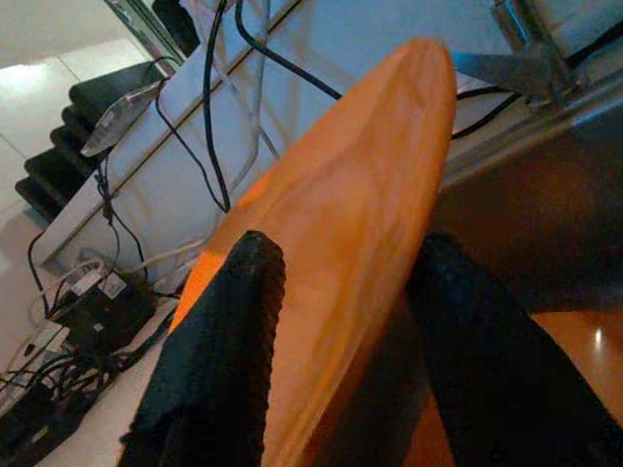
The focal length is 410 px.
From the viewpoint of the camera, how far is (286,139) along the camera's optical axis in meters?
0.471

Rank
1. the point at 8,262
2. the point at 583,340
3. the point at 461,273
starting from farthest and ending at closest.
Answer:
the point at 8,262
the point at 583,340
the point at 461,273

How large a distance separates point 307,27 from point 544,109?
229mm

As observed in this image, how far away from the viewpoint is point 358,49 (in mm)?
384

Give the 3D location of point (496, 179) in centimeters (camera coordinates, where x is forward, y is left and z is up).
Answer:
(32.2, -14.9, 4.3)

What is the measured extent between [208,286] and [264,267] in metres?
0.012

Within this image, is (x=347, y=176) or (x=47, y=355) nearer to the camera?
(x=347, y=176)

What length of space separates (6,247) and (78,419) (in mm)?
457

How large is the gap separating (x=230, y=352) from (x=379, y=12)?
0.376 meters

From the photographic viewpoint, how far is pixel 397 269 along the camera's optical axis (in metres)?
0.087

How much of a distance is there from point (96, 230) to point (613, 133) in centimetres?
73.7

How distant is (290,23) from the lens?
1.298 ft

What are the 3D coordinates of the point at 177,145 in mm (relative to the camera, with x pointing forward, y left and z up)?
(512, 170, 112)

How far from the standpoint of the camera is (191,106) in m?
0.460

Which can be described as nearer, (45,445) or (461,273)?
(461,273)

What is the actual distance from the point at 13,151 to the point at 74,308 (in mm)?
444

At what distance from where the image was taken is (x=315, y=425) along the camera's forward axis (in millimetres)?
81

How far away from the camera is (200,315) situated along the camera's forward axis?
7.1 centimetres

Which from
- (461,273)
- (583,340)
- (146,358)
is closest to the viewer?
(461,273)

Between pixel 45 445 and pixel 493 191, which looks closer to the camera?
pixel 493 191

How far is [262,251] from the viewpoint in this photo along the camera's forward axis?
0.088 m

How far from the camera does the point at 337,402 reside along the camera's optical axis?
0.083 metres

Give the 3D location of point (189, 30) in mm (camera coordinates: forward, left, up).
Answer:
(477, 146, 243)
